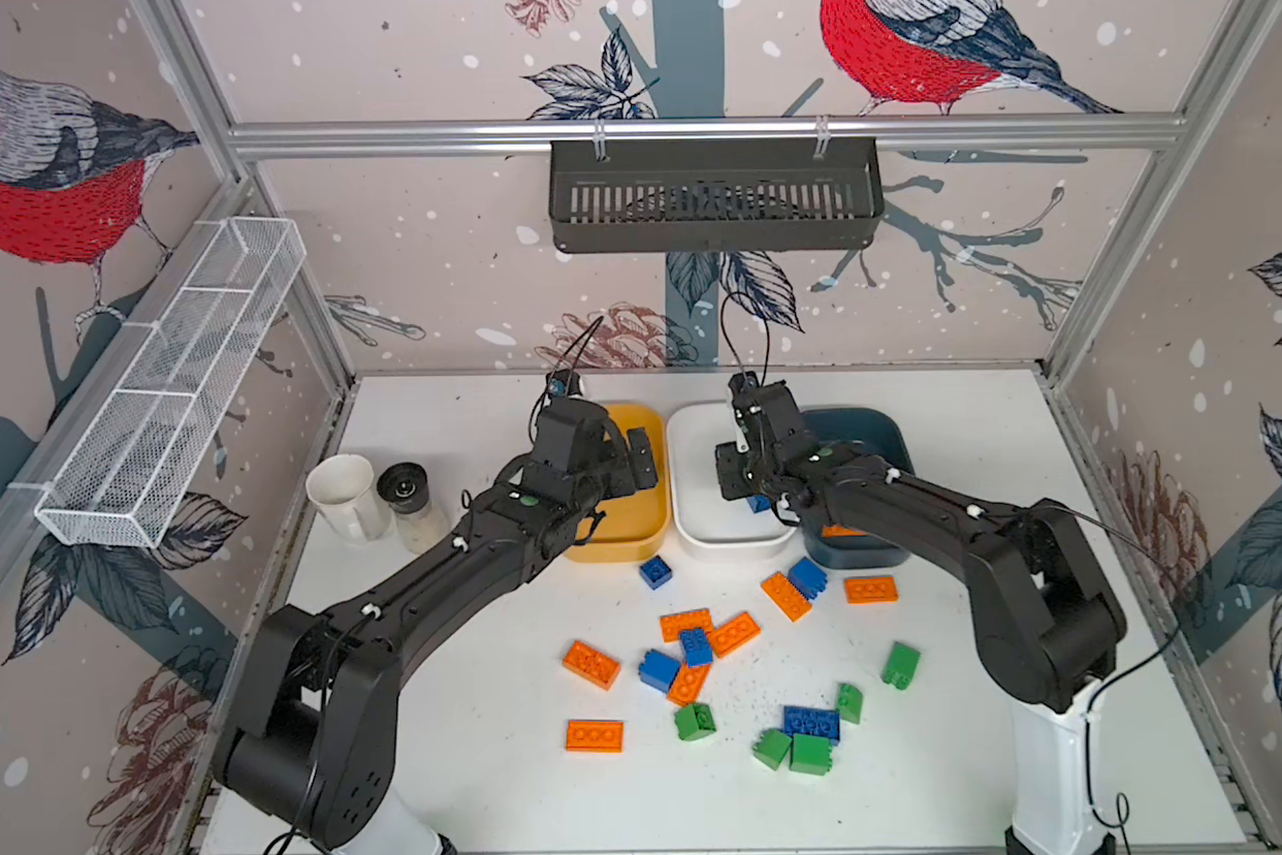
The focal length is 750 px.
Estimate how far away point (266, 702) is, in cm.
46.0
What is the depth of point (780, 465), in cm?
77.3
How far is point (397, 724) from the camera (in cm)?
48.3
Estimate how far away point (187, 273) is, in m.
0.839
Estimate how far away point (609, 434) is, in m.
0.705
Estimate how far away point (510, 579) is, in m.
0.605
